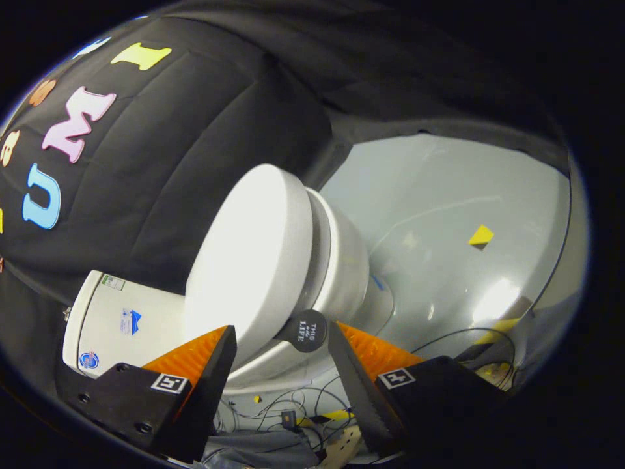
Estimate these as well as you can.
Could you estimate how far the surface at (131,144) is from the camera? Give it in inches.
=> 18.3 in
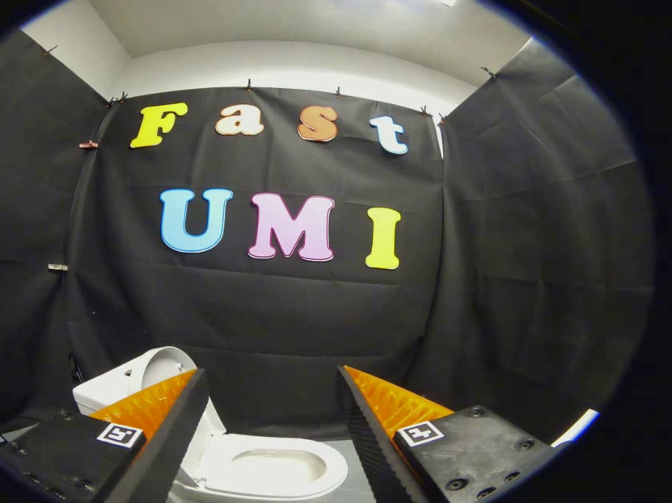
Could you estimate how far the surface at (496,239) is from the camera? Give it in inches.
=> 36.8 in
